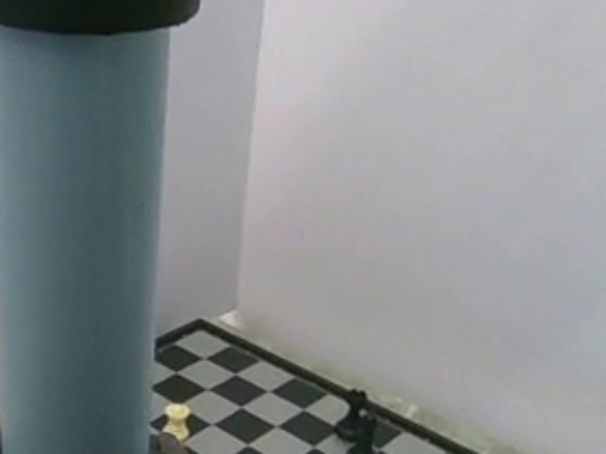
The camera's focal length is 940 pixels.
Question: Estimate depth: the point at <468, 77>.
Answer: The point at <468, 77> sits about 76.9 centimeters away.

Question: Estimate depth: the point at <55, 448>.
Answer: The point at <55, 448> sits about 10.7 centimeters away.

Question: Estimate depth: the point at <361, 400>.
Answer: The point at <361, 400> sits about 75.1 centimeters away.

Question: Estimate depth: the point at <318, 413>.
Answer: The point at <318, 413> sits about 75.3 centimeters away.

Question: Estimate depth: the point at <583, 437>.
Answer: The point at <583, 437> sits about 79.1 centimeters away.

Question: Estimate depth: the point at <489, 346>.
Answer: The point at <489, 346> sits about 81.5 centimeters away.

